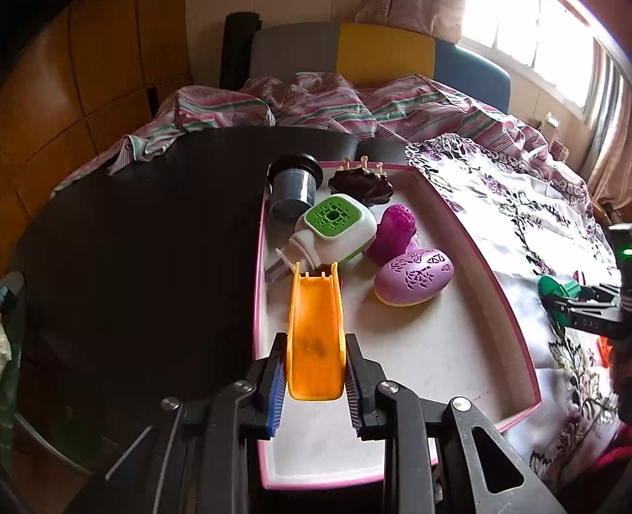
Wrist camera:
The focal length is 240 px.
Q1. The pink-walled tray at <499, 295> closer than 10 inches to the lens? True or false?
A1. True.

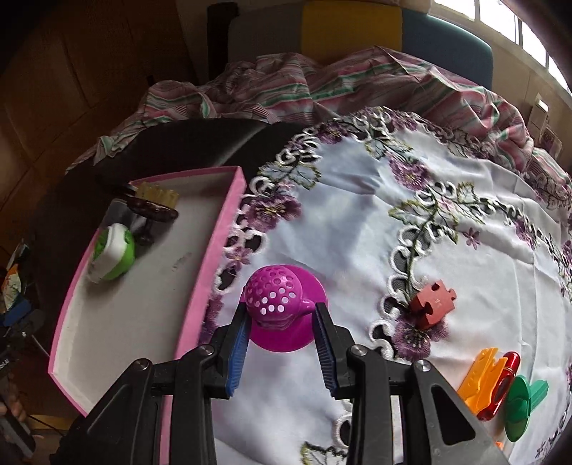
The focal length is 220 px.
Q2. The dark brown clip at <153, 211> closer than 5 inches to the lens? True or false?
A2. False.

